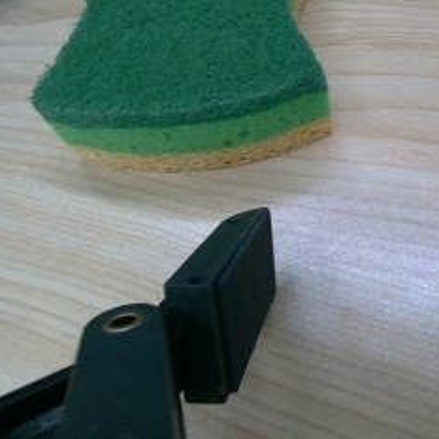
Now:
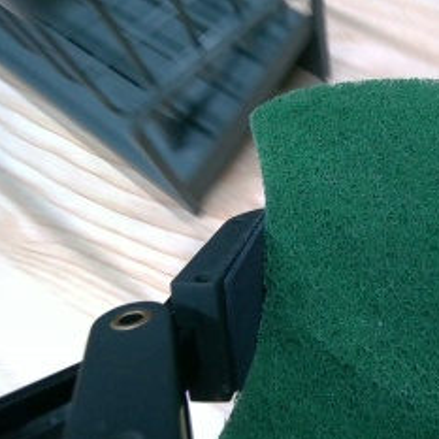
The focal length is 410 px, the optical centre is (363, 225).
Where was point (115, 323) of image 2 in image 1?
on the gripper
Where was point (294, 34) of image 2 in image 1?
out of view
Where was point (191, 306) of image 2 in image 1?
on the gripper
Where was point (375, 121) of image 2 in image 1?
out of view
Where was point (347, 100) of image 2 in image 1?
out of view
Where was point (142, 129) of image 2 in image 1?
out of view
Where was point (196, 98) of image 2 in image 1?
out of view
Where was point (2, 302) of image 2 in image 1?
out of view
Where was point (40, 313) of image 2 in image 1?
out of view
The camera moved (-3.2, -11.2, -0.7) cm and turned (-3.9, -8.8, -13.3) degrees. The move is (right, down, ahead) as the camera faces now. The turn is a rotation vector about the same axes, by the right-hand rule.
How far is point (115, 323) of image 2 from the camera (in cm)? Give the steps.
In image 1: it moves with the camera, so can't triangulate
Depth ≈ 6.5 cm
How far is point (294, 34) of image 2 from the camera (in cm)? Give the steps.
In image 1: out of view, so can't triangulate
Depth ≈ 16.8 cm
